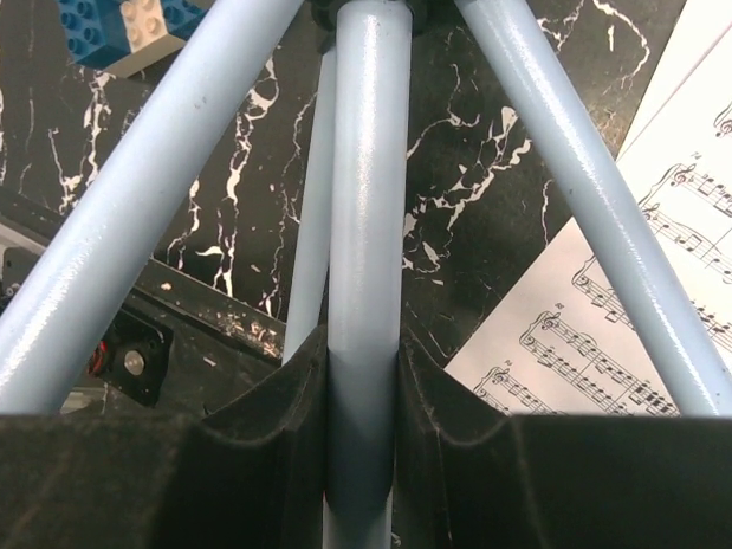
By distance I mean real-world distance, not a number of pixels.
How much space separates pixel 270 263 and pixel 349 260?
19.7 cm

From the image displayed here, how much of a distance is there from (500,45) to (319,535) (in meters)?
0.13

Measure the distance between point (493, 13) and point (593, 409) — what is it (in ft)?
0.64

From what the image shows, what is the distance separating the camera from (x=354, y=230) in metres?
0.11

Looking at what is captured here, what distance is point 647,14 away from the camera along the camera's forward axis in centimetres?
20.2

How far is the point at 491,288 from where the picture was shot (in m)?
0.25

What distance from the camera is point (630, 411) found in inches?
8.84

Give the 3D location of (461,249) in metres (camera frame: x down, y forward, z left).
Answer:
(-0.014, 0.249, -0.051)

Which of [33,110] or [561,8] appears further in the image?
[33,110]

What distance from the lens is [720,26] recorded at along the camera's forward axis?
189 millimetres

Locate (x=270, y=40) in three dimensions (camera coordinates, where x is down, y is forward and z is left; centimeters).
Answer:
(-4.8, 9.6, 2.0)

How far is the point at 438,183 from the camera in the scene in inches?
9.85

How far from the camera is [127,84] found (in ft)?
1.09

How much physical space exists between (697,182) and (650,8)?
79mm

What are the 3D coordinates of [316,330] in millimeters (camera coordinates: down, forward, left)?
(17, 139, 15)

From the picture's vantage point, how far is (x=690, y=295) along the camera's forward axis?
0.21m

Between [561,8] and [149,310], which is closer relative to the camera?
[561,8]

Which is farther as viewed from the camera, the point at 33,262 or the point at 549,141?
the point at 33,262

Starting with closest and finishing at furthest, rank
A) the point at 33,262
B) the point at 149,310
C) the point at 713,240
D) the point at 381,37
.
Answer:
the point at 381,37
the point at 713,240
the point at 149,310
the point at 33,262

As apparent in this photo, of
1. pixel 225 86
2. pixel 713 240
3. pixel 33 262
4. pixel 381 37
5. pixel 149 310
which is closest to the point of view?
pixel 225 86

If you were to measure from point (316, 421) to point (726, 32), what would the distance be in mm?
223

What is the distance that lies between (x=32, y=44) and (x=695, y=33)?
449 millimetres

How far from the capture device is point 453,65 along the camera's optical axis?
23.9 cm
